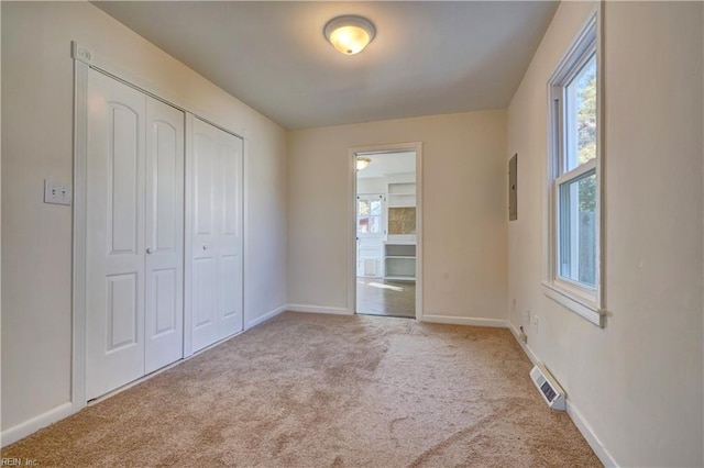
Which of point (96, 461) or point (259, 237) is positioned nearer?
point (96, 461)

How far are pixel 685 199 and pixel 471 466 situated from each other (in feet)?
4.24

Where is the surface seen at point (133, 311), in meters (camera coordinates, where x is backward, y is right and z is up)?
(-2.18, -1.49, -0.53)

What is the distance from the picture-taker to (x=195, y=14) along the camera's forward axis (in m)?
2.01

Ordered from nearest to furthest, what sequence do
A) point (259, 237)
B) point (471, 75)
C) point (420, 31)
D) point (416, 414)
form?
point (416, 414), point (420, 31), point (471, 75), point (259, 237)

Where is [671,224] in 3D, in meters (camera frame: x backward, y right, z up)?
(-1.00, 1.00, 0.03)

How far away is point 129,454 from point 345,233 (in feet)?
9.76

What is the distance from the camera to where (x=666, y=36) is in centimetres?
103

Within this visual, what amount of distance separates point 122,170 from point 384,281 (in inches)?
220

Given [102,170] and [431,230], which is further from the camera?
[431,230]

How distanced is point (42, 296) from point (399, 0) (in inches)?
101

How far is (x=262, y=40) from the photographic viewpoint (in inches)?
89.1

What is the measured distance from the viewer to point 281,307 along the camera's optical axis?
13.7ft

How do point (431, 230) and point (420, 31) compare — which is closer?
point (420, 31)

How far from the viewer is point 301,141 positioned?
168 inches

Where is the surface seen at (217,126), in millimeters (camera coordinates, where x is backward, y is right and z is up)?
(-3014, -1272, 1012)

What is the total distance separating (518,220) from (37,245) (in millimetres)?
3477

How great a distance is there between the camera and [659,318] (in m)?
1.06

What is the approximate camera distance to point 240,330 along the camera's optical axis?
3.34 m

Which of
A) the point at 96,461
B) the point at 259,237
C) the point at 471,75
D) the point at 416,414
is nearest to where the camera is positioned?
the point at 96,461

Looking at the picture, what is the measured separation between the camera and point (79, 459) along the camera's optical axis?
1.42 m

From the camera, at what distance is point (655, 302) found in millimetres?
1083

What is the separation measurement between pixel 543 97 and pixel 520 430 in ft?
6.94
